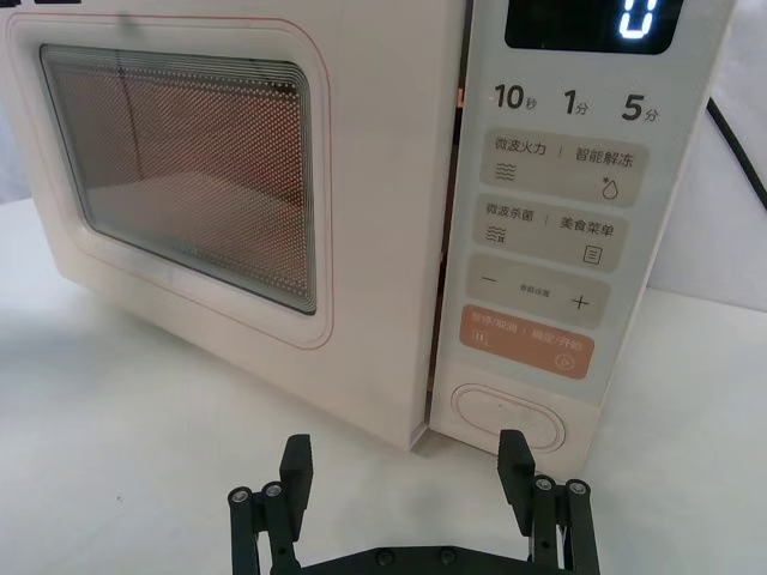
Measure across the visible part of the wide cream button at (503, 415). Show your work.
Real size ≈ 5.8 cm
Edge pixels: (452, 397), (565, 437)
Size in the image = √((565 − 452)² + (437 − 397)²) = 120 px
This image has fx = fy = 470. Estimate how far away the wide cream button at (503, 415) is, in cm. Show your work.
Depth = focal length × real size ÷ size in the image = 470 × 5.8 ÷ 120 = 22.7 cm
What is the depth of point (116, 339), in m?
0.360
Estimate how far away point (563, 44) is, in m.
0.161
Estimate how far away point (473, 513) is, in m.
0.238
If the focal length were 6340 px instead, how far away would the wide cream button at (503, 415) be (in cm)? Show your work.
Depth = focal length × real size ÷ size in the image = 6340 × 5.8 ÷ 120 = 306.4 cm
